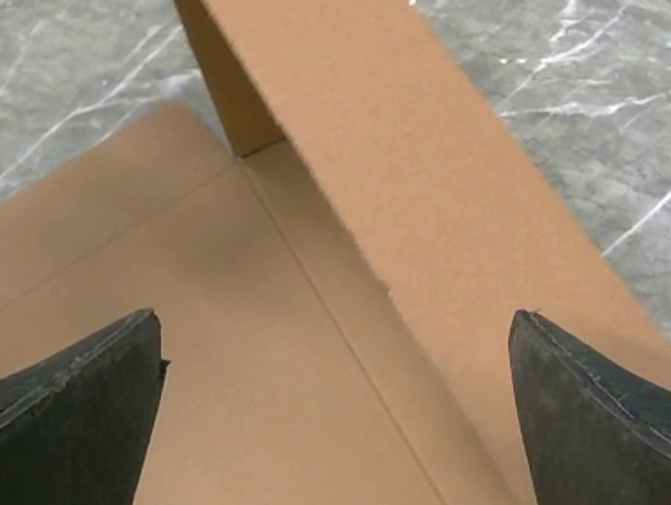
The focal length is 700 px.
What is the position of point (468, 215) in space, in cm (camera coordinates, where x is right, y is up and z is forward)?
(3.7, 1.0, 19.3)

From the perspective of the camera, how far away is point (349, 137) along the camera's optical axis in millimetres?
205

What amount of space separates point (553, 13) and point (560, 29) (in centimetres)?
1.2

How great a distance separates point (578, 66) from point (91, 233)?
0.31 m

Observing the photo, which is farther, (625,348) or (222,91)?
(222,91)

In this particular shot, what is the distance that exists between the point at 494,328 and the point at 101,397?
0.10m

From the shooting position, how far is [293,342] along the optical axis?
0.39 m

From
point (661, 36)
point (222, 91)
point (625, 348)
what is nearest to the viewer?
point (625, 348)

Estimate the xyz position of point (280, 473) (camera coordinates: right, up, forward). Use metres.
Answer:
(-0.028, -0.116, 0.367)

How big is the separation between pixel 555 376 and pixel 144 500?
0.31 m

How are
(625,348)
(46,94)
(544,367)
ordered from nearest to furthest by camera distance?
1. (544,367)
2. (625,348)
3. (46,94)

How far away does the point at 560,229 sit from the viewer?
0.19 m

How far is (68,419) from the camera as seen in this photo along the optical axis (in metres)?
0.10

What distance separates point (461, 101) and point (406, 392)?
7.94 inches

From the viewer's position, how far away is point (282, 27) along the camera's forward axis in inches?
8.71

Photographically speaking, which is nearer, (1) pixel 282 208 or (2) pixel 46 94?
(1) pixel 282 208

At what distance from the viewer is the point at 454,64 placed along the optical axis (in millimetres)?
211

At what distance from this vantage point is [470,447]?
357 mm

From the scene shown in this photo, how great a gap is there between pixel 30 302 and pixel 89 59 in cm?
16.3

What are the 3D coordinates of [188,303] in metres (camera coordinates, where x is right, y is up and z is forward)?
(-0.083, -0.029, 0.400)

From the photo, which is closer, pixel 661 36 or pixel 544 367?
pixel 544 367

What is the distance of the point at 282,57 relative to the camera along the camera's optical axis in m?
0.22

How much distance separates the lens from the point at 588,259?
0.18 meters
